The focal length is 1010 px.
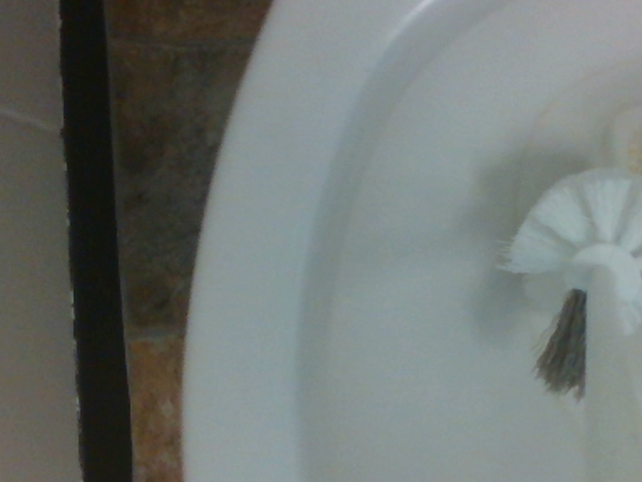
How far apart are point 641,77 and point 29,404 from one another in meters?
0.347

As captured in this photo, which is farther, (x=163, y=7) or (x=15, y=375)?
(x=163, y=7)

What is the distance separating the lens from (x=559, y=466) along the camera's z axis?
410 mm

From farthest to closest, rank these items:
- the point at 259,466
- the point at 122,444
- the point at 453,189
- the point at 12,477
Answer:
the point at 122,444 → the point at 12,477 → the point at 453,189 → the point at 259,466

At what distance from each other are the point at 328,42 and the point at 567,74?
11.0 cm

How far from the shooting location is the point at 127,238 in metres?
0.654

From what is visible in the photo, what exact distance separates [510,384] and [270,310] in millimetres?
150

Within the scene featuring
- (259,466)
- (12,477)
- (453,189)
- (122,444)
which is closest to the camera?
(259,466)

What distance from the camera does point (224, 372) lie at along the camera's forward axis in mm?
297

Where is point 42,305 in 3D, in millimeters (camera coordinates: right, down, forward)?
(-148, 35, 558)

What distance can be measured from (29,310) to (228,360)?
278 mm

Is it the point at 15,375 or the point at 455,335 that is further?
the point at 15,375

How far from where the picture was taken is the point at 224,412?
296mm

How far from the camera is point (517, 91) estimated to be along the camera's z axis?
1.161 feet

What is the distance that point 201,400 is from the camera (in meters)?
0.297

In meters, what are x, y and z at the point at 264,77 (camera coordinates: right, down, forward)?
(-0.016, -0.046, 0.291)

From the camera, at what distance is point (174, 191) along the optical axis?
657 mm

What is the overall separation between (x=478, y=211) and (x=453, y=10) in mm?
115

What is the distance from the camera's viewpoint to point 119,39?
671 mm

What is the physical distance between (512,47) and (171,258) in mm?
370

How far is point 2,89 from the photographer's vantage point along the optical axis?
0.545 m

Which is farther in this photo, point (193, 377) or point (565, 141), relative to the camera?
point (565, 141)

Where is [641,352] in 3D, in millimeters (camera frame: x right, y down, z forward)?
(155, 54, 482)
